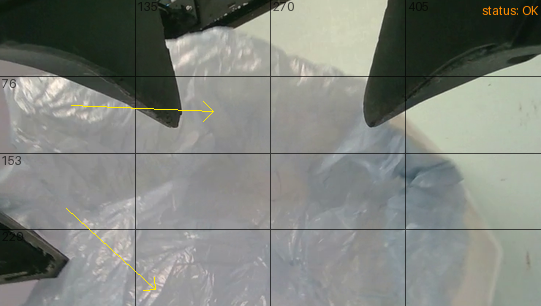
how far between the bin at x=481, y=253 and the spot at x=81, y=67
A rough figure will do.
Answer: ~48 cm
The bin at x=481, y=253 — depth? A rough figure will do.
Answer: Estimated at 40 cm.
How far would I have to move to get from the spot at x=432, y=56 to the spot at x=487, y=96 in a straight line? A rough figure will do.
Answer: I get 38 cm.
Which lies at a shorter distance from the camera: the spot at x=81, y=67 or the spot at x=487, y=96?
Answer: The spot at x=81, y=67 is in front.
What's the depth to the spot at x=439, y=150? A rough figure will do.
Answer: That's 42 cm.
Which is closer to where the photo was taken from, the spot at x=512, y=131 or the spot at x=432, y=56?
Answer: Going with the spot at x=432, y=56.
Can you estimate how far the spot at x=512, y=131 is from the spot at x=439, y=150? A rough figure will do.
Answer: 8 cm or so.
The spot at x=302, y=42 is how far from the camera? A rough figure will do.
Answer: Roughly 52 cm.
